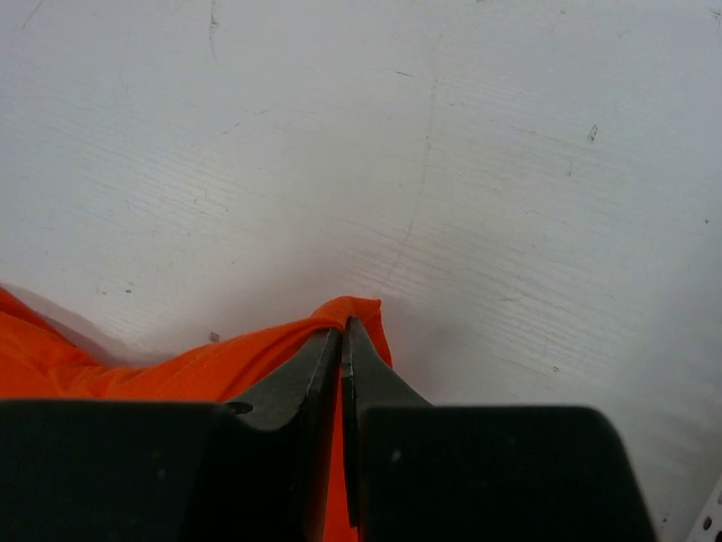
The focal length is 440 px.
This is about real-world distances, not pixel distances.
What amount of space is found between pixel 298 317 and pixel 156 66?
0.153 m

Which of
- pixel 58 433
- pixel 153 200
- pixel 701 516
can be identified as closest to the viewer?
pixel 58 433

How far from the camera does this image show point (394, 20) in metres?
0.206

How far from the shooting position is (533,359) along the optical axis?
7.52 inches

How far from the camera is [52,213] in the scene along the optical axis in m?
0.242

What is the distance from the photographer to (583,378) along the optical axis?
0.187 metres

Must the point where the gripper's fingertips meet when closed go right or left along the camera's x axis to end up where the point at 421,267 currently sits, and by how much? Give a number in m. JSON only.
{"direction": "right", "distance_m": 0.034}

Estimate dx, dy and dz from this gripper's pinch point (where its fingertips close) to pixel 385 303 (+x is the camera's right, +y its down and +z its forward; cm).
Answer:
(1.7, -0.5, 5.5)

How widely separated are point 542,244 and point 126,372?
0.681 ft

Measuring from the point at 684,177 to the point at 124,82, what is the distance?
27.3cm

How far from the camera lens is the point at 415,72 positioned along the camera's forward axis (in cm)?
20.3

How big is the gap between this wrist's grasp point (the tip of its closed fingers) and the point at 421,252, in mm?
68

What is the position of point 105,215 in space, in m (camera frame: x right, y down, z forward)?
(-0.137, -0.034, 0.235)

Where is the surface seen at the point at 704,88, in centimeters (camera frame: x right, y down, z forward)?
(14.1, -7.7, 17.9)

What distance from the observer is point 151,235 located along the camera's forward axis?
0.753ft

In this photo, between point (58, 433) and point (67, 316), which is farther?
point (67, 316)

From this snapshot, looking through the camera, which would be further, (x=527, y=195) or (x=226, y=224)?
(x=226, y=224)

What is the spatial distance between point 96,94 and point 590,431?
28.4 centimetres

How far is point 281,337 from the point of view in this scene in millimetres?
183

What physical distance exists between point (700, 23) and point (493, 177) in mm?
102

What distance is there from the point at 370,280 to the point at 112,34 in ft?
0.639

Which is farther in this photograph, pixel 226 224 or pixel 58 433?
pixel 226 224

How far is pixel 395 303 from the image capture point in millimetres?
203

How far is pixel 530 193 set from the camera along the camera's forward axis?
7.57 inches

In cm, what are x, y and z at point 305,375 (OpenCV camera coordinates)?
(-1.2, 2.1, 9.3)

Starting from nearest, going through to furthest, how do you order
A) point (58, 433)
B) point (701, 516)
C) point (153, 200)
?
point (58, 433) → point (701, 516) → point (153, 200)

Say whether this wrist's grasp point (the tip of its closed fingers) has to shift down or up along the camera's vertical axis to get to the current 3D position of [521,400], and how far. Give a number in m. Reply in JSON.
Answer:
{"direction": "down", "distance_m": 0.037}
